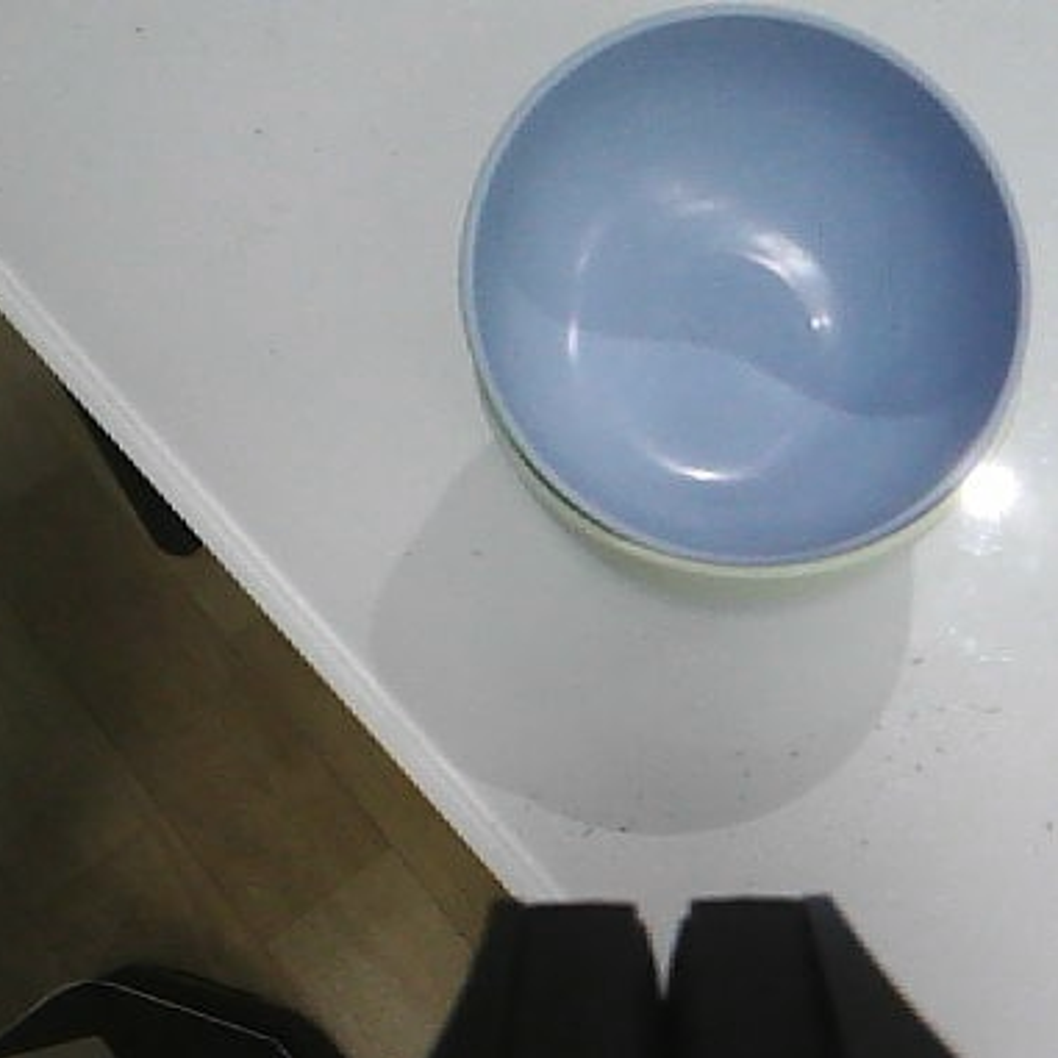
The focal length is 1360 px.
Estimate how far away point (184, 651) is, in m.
1.20
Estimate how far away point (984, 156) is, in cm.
32.6
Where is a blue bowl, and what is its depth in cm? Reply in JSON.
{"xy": [742, 256], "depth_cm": 37.7}
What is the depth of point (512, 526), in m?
0.38
